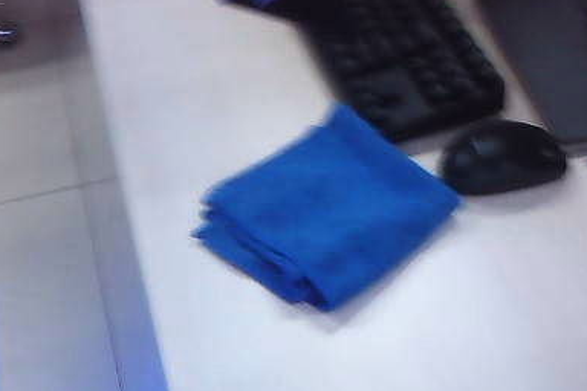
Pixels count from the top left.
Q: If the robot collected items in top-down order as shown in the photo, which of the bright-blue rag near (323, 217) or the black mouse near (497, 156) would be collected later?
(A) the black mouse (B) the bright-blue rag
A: (B)
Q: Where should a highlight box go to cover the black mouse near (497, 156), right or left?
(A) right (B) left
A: (A)
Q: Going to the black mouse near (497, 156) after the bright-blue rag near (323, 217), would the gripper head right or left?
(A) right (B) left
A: (A)
